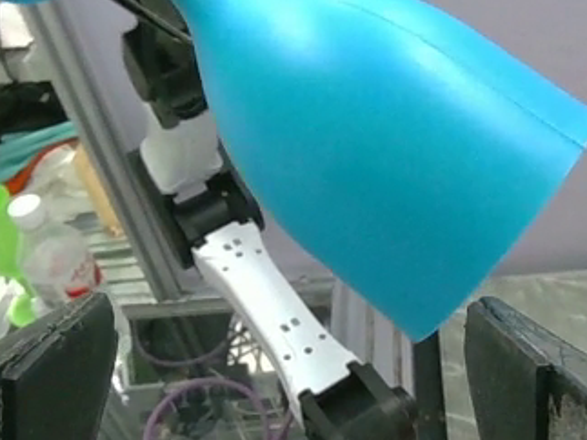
**Question:** From where the camera sits, does the surface at (348, 150) lie nearer than the surface at (258, 430)? Answer yes or no.
**Answer:** yes

**Question:** depth check: the surface at (440, 368) beyond the surface at (251, 86)? Answer yes or no.
**Answer:** yes

**Question:** From where the camera is, is the surface at (200, 39) the more distant one compared to the surface at (180, 404)? Answer yes or no.
**Answer:** no

**Question:** Need depth of the surface at (467, 402) from the camera. Answer in millimeters. Reply in plain English.
**Answer:** The distance from the camera to the surface at (467, 402) comes out to 694 millimeters.

